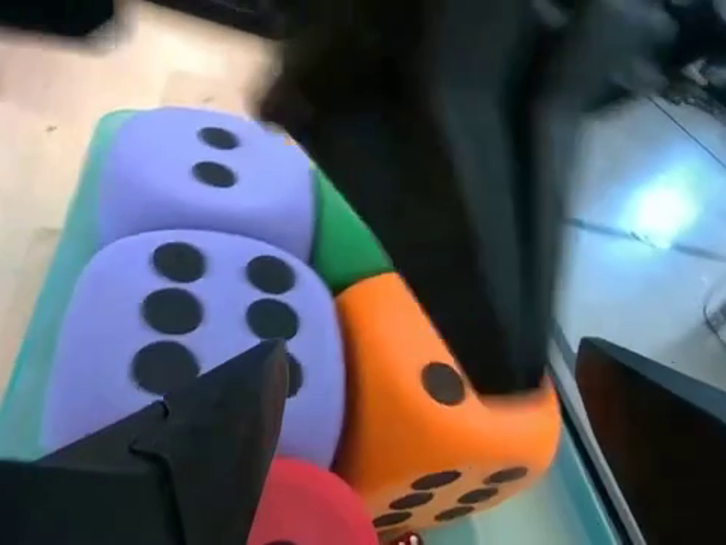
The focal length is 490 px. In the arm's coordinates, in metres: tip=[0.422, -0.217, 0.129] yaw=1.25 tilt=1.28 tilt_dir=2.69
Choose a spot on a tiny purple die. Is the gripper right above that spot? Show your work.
Tiny purple die: at (185, 294)
Spot straight below the gripper: (433, 360)
Gap right in the image ≈ -0.058 m
Gap up in the image ≈ 0.033 m
Image right, in the arm's axes = (cos(yaw), sin(yaw)) = (cos(1.25), sin(1.25)) = (0.315, 0.949)
Image up, in the arm's axes = (-sin(yaw), cos(yaw)) = (-0.949, 0.315)
Move = gap right × image right + gap up × image up = -0.058 × (0.315, 0.949) + 0.033 × (-0.949, 0.315) = (-0.050, -0.045) m
New position = tip + move = (0.422, -0.217) + (-0.050, -0.045) = (0.372, -0.262) m
Length of the move = √((-0.050)² + (-0.045)²) = 0.067 m
Lined up (within 0.02 m)? 0.067 ≥ 0.02, so no
